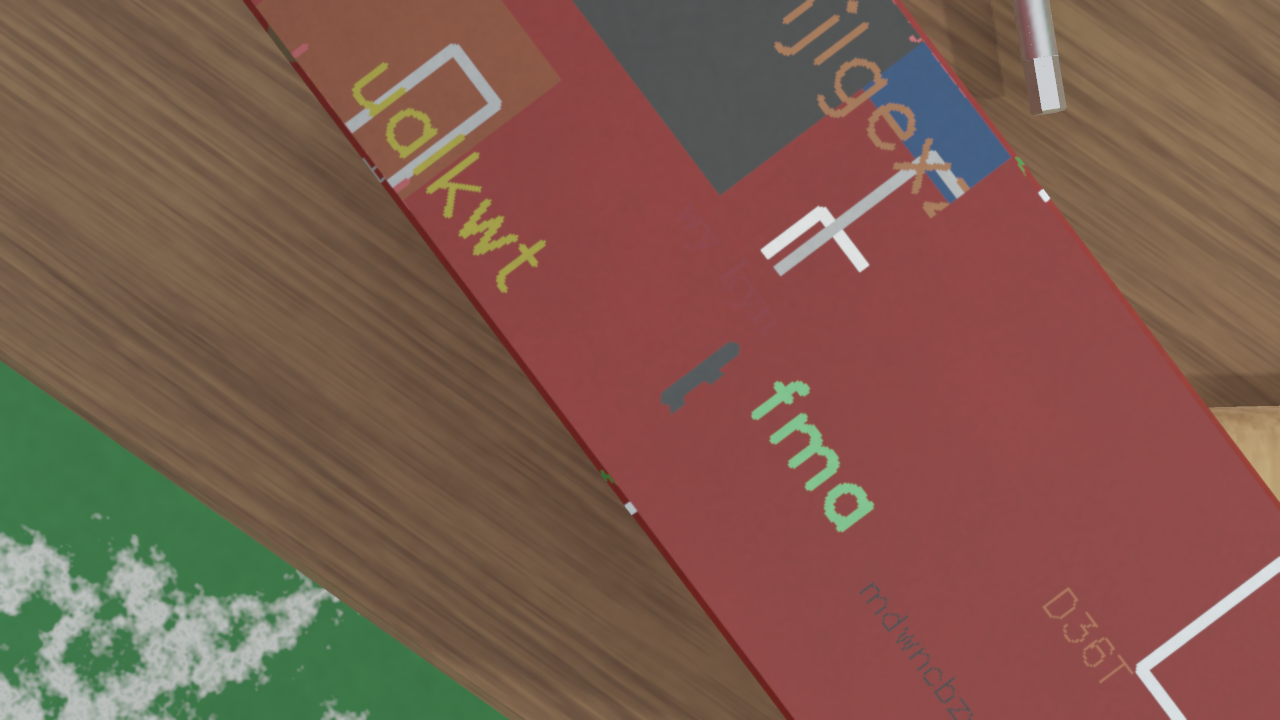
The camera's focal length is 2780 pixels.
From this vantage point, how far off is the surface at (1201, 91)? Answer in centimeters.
roughly 51.9 centimeters
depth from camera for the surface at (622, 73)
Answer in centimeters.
roughly 31.5 centimeters
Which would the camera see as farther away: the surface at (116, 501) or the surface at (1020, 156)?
the surface at (116, 501)
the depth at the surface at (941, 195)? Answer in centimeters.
roughly 31.5 centimeters
